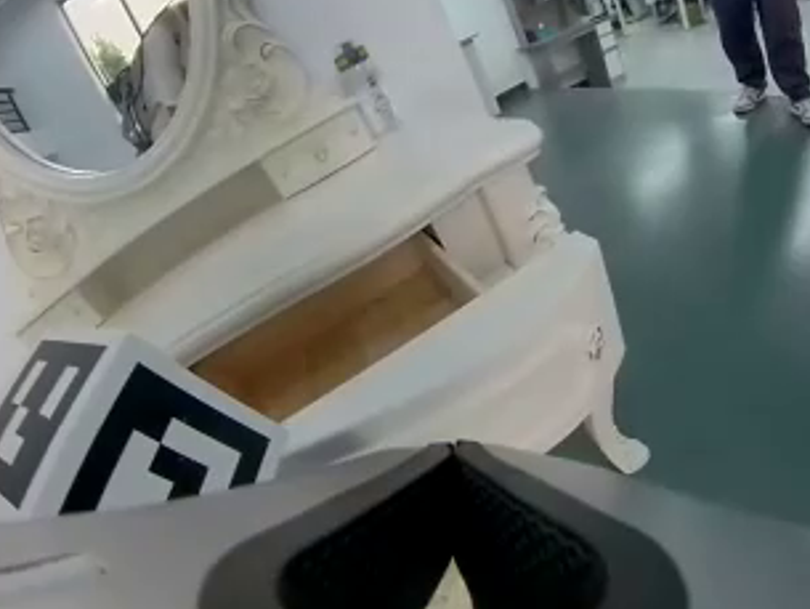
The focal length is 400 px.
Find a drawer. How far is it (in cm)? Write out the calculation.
Location: (341, 139)
Endpoints: (273, 179), (365, 126)
Span in pixels = √((365 - 273)² + (179 - 126)²) = 106 px
True span ≈ 16.4 cm
Depth = focal length × true span / span in pixels = 400 × 16.4 / 106 = 61.9 cm
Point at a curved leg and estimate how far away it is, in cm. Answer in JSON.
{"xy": [628, 456], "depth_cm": 72.3}
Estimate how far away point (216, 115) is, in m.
0.600
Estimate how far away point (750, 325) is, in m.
0.914
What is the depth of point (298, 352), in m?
0.470
